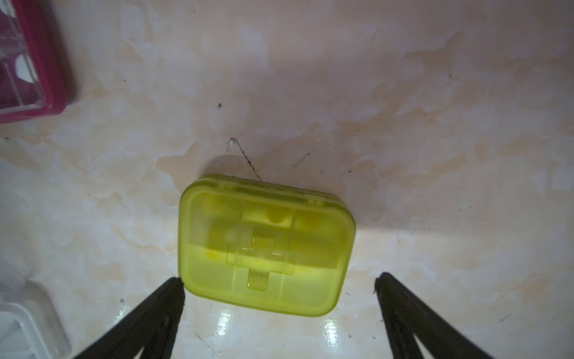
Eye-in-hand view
Prompt: What's the z-distance of the yellow-green pillbox @ (267, 246) from the camera?
Response: 0.114 metres

Prompt: What depth would a depth sensor at the camera report for pixel (480, 184)?
Response: 0.118 metres

Prompt: Give me the range from the camera to pixel (160, 259).
Response: 0.142 metres

Prompt: For the log: distance between the yellow-green pillbox @ (267, 246) and pixel (175, 59)?
Response: 0.110 metres

Prompt: Estimate the camera's range to pixel (515, 292).
Response: 0.132 metres

